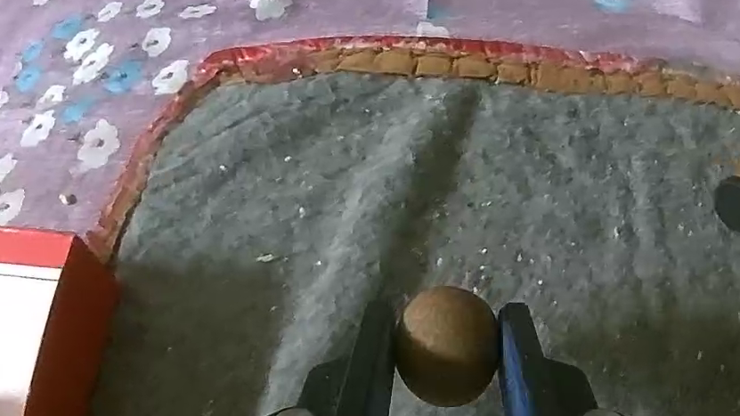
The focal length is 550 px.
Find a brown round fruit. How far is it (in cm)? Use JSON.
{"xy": [447, 334], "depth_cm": 11.1}
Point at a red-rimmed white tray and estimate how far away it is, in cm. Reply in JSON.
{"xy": [12, 310], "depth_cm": 15.0}
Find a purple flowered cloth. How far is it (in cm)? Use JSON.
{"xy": [16, 109], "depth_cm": 22.1}
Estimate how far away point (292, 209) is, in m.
0.18
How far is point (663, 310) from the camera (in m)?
0.16
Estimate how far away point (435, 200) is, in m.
0.18
